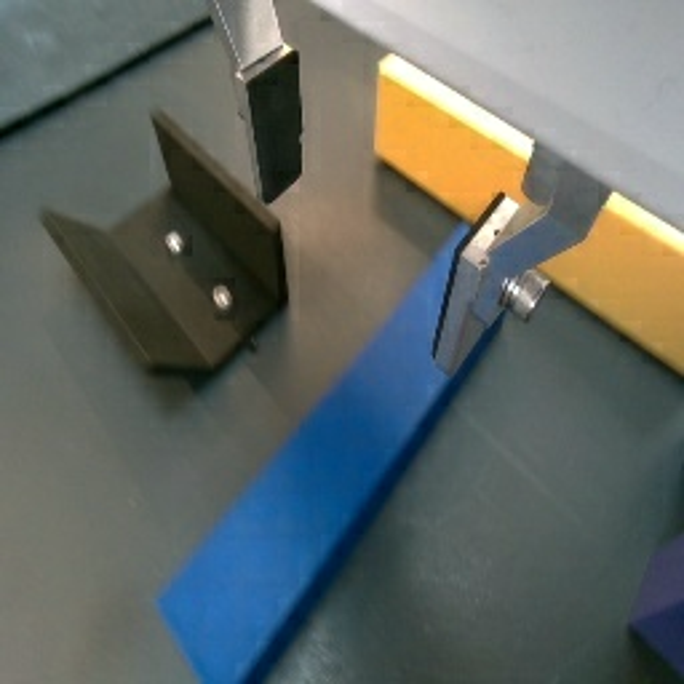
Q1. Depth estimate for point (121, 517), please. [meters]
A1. 0.198

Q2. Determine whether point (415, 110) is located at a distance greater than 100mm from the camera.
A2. Yep.

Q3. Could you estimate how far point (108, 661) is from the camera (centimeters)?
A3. 17.1

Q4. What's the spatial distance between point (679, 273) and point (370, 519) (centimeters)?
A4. 17.6

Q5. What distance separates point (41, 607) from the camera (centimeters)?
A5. 18.1

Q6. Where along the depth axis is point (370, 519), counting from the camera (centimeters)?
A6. 19.1

